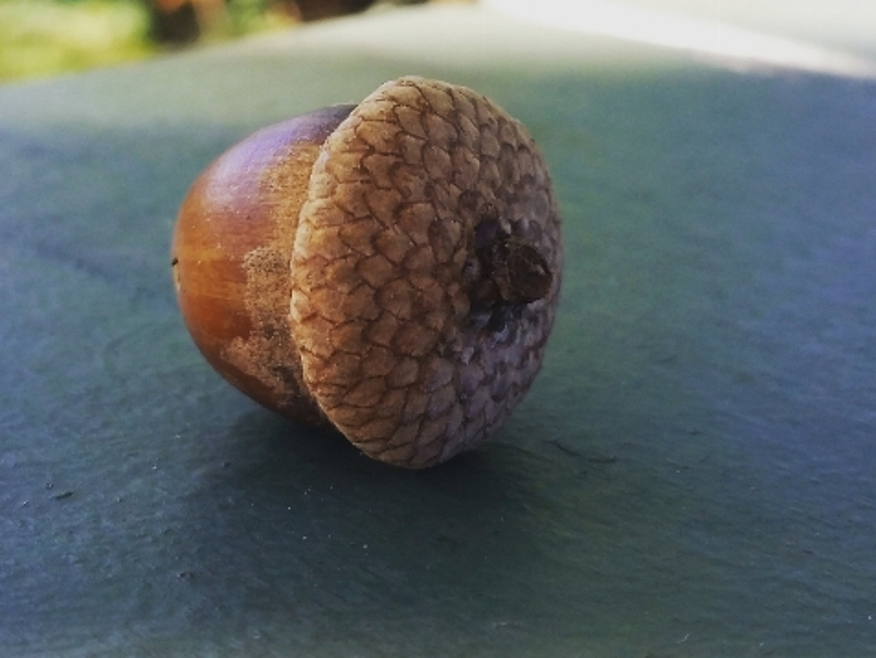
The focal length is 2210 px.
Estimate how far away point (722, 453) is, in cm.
11.1
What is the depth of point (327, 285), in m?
0.106
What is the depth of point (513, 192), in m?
0.112
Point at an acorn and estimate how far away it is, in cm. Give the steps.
Location: (379, 269)
Edge pixels: (173, 265), (559, 269)
Span in pixels = sqrt((559 - 173)^2 + (269 - 265)^2) = 386 px
True span: about 1.9 cm
Depth = focal length * true span / span in pixels = 2210 * 1.9 / 386 = 10.9 cm
